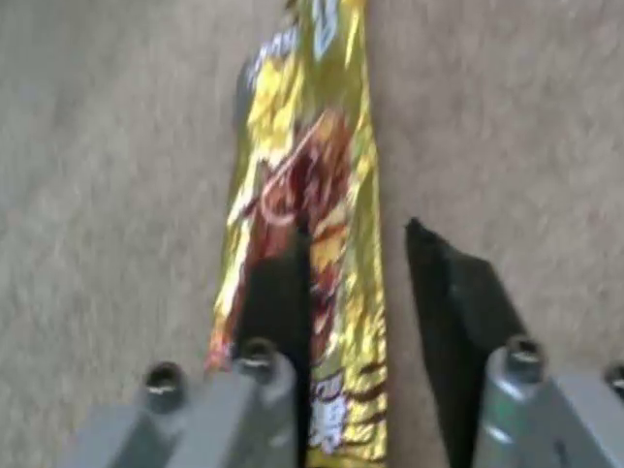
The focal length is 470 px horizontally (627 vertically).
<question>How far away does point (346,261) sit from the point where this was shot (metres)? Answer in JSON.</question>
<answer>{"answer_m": 0.178}</answer>
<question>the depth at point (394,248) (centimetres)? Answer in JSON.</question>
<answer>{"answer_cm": 18.8}</answer>
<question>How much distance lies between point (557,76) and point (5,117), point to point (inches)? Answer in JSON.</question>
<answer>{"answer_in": 11.1}</answer>
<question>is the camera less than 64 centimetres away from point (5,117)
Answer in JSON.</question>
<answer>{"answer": true}</answer>
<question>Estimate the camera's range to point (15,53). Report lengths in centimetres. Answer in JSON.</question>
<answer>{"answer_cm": 28.3}</answer>
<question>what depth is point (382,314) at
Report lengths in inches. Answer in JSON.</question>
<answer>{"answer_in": 6.5}</answer>
